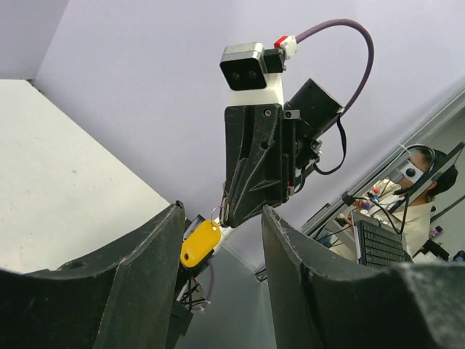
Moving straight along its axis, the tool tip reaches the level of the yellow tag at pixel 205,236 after 1.2 inches.
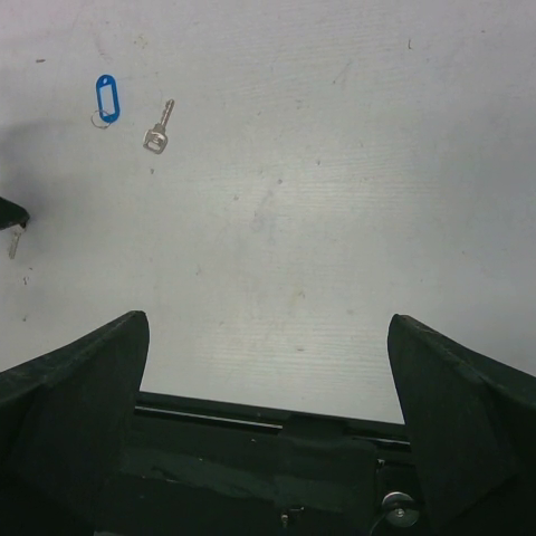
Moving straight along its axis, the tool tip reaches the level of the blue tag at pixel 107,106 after 12.8 inches.
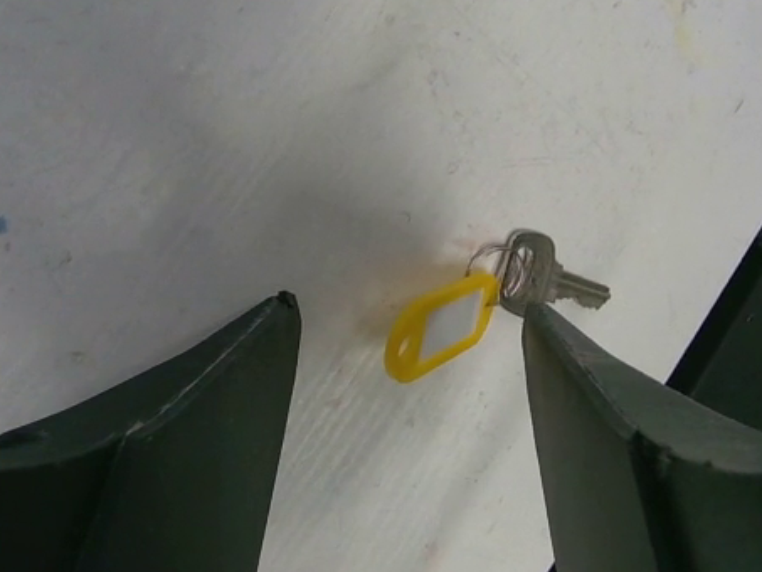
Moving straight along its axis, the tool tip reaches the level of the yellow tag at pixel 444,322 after 0.5 inches.
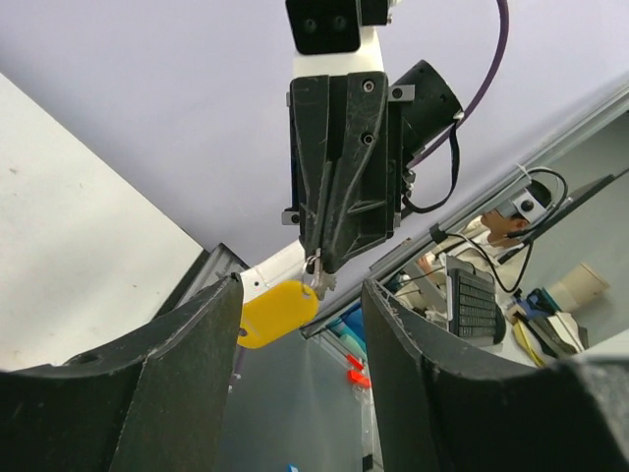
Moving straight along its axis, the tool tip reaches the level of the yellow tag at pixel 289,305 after 0.2 inches.
